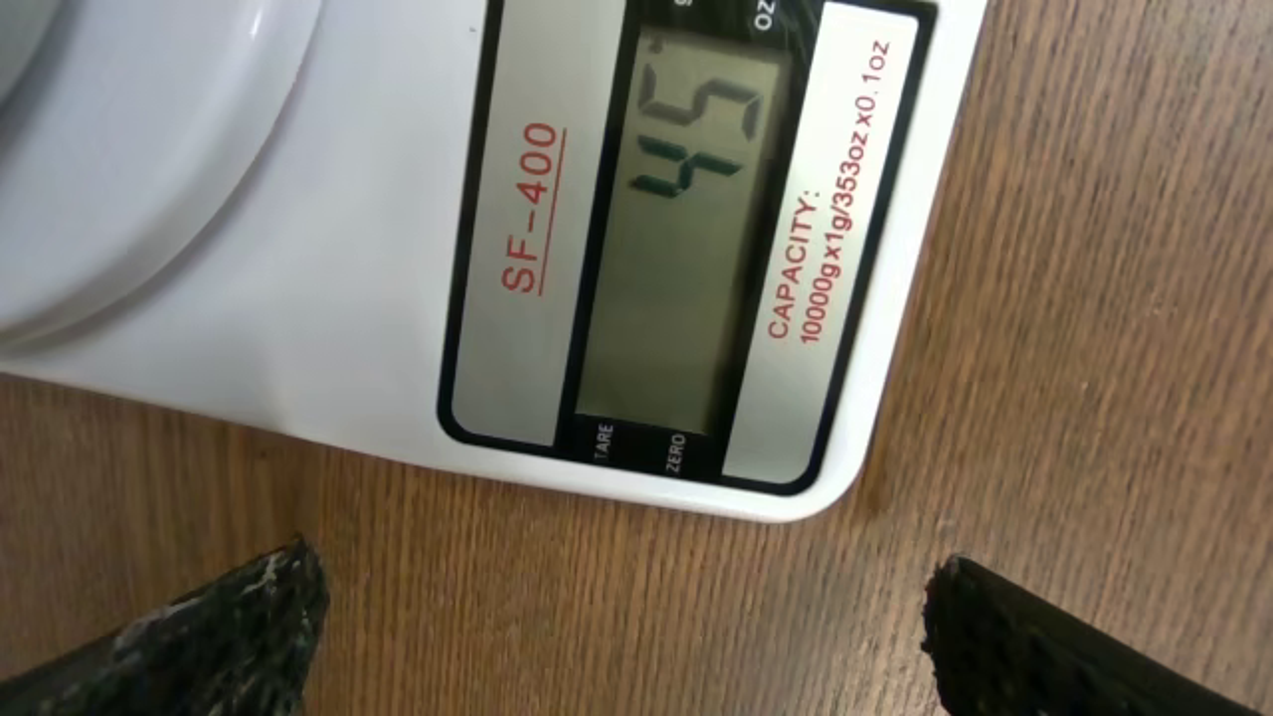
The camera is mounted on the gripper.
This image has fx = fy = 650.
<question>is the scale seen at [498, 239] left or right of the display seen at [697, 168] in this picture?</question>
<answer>Left.</answer>
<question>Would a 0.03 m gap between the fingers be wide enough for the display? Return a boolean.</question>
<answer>True</answer>
